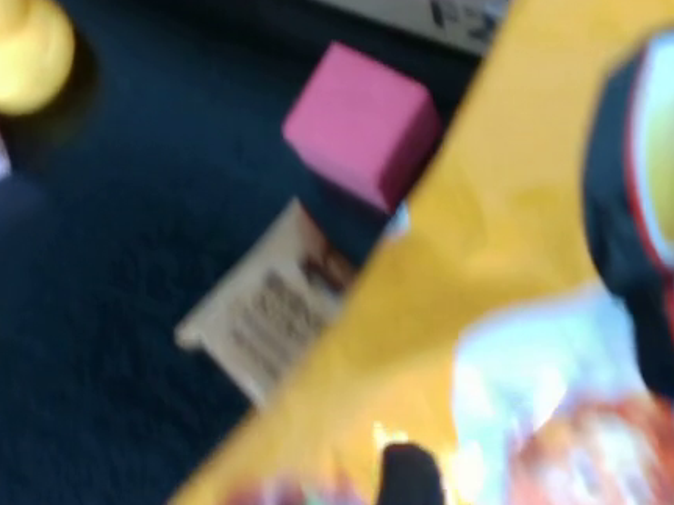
**Say the depth of pixel (643, 440).**
0.205 m

**0.06 m — is pixel (435, 483) closer than that to the camera?**
no

**I need to know which of pixel (25, 74) and pixel (641, 169) is farther from the camera.**
pixel (25, 74)

**I'd like the distance from the camera to pixel (402, 186).**
0.344 m

